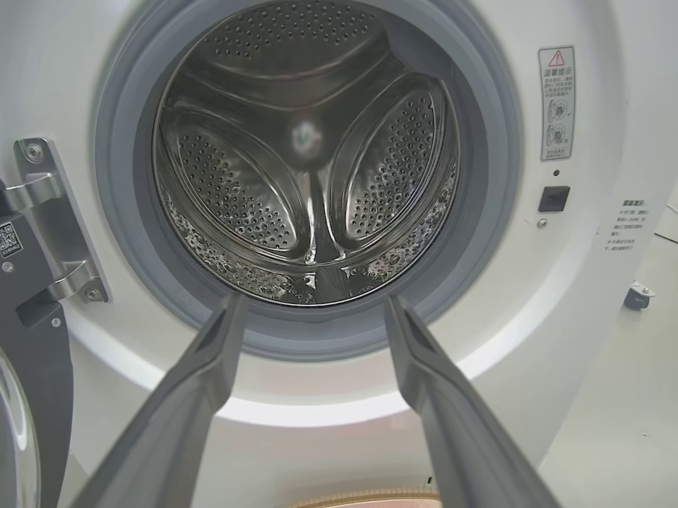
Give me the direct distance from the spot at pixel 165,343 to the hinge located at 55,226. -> approx. 144 mm
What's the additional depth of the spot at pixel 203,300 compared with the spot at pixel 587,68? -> approx. 78 mm
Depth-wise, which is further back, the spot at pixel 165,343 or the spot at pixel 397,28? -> the spot at pixel 165,343
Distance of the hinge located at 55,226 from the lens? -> approx. 263 mm
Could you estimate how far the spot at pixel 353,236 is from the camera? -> approx. 680 mm
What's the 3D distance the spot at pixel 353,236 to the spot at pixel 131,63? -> approx. 493 mm
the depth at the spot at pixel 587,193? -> approx. 286 mm
